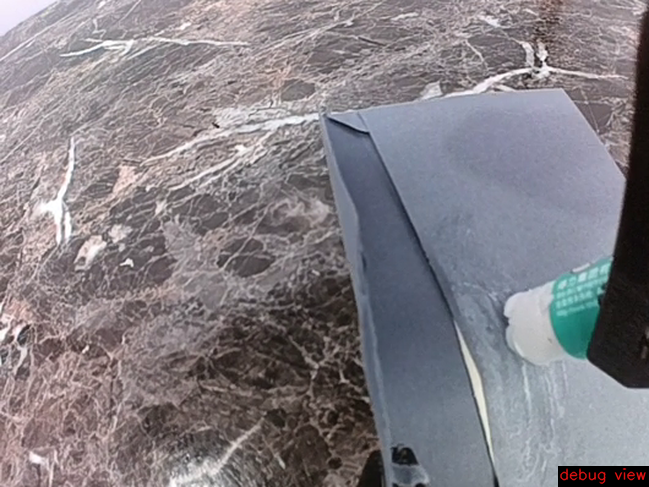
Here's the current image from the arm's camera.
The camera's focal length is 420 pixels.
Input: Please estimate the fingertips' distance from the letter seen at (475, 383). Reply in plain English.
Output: Estimated at 3.3 cm.
